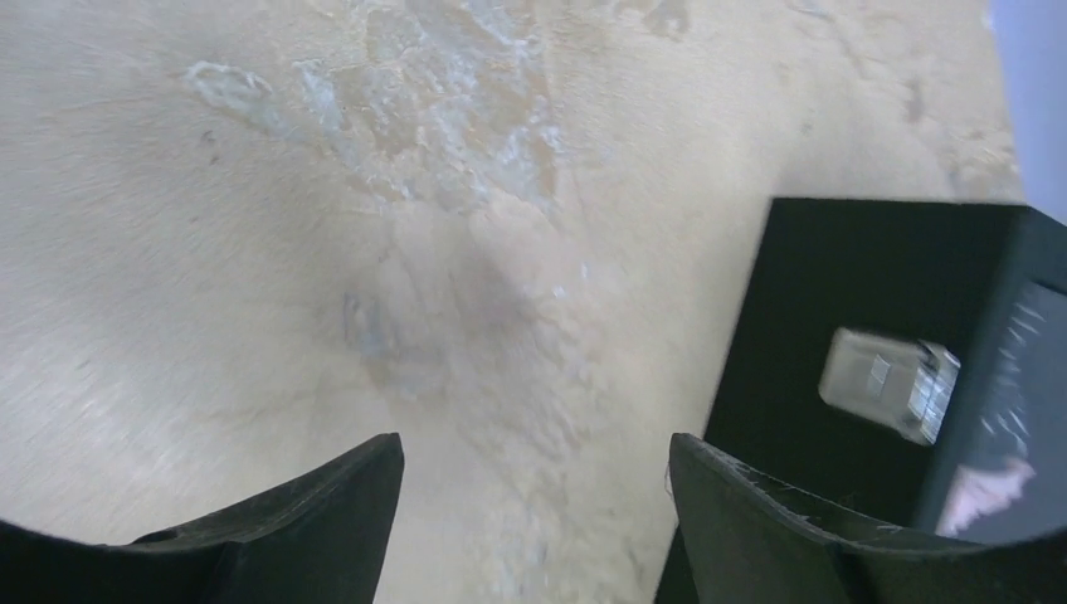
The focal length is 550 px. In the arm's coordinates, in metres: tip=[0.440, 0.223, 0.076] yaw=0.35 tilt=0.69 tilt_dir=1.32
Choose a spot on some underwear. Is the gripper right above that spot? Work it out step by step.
Underwear: pixel (987, 493)
Going straight down, the gripper lands at: (462, 379)
Error right in the picture ≈ 0.242 m
Error up in the picture ≈ -0.074 m
Picture right, in the arm's axes = (cos(yaw), sin(yaw)) = (cos(0.35), sin(0.35)) = (0.939, 0.343)
Picture up, in the arm's axes = (-sin(yaw), cos(yaw)) = (-0.343, 0.939)
Move = error right · picture right + error up · picture up = 0.242 · (0.939, 0.343) + (-0.074) · (-0.343, 0.939) = (0.253, 0.014) m
Goal = tip + move = (0.440, 0.223) + (0.253, 0.014) = (0.693, 0.237) m
Length of the move = √(0.253² + 0.014²) = 0.253 m
Lined up (within 0.02 m)? 0.253 ≥ 0.02, so no
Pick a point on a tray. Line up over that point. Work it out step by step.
Tray: pixel (856, 291)
Going straight down, the gripper lands at: (462, 379)
Error right in the picture ≈ 0.135 m
Error up in the picture ≈ 0.032 m
Picture right, in the arm's axes = (cos(yaw), sin(yaw)) = (cos(0.35), sin(0.35)) = (0.939, 0.343)
Picture up, in the arm's axes = (-sin(yaw), cos(yaw)) = (-0.343, 0.939)
Move = error right · picture right + error up · picture up = 0.135 · (0.939, 0.343) + 0.032 · (-0.343, 0.939) = (0.116, 0.076) m
Goal = tip + move = (0.440, 0.223) + (0.116, 0.076) = (0.556, 0.299) m
Length of the move = √(0.116² + 0.076²) = 0.139 m
Lined up already (within 0.02 m)? 0.139 ≥ 0.02, so no
